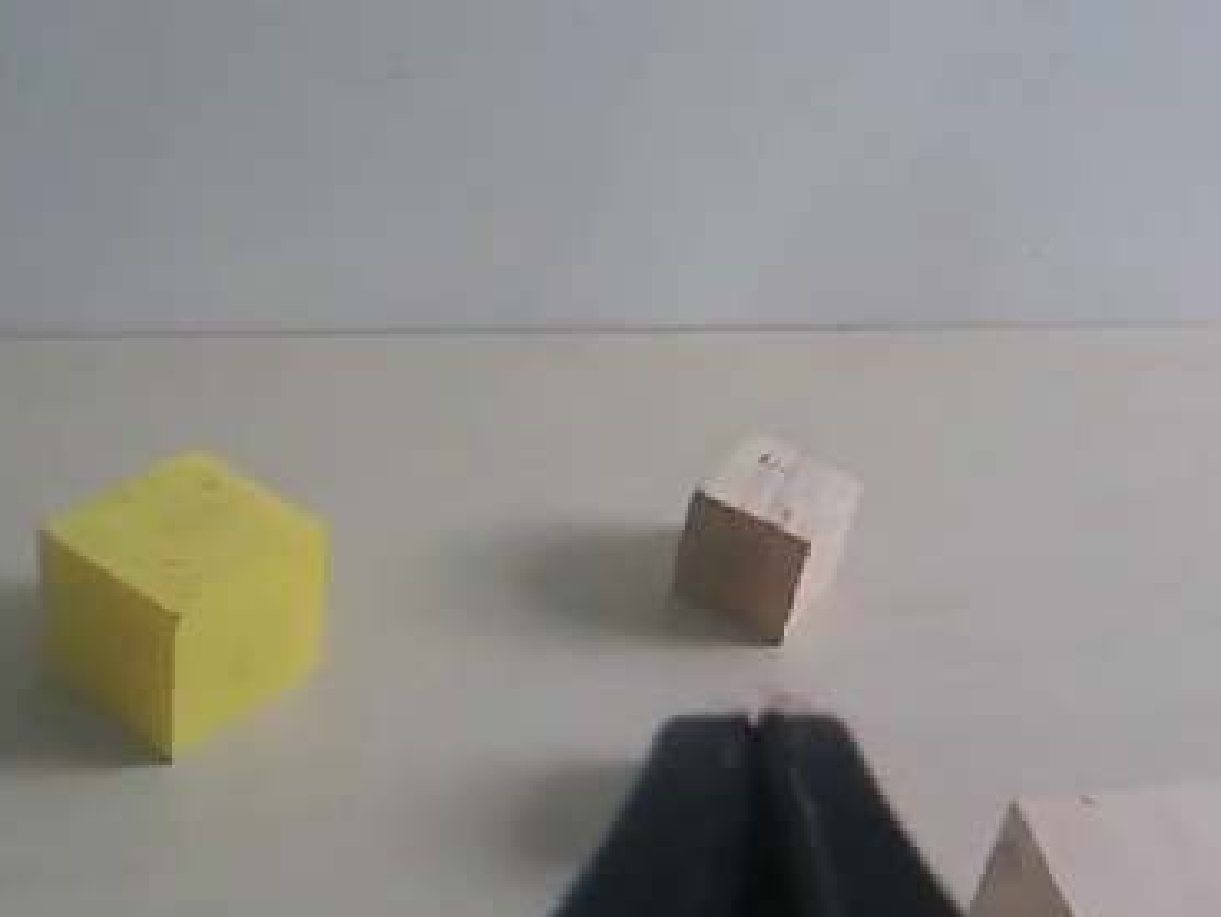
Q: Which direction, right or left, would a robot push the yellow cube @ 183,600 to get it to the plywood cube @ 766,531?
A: right
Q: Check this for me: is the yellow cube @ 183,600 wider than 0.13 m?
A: no
